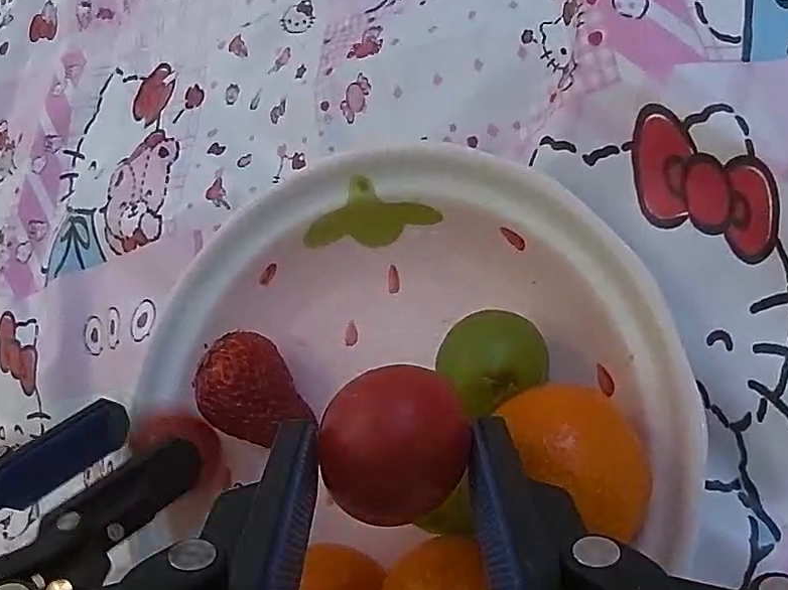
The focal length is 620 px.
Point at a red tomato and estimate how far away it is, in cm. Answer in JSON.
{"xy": [395, 457], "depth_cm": 11.2}
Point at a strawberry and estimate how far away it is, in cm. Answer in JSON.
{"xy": [244, 387], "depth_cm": 19.6}
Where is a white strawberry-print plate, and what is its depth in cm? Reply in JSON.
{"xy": [627, 256], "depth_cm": 14.4}
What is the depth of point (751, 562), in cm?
12.0
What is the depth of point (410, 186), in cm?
19.2
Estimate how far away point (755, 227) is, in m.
0.134
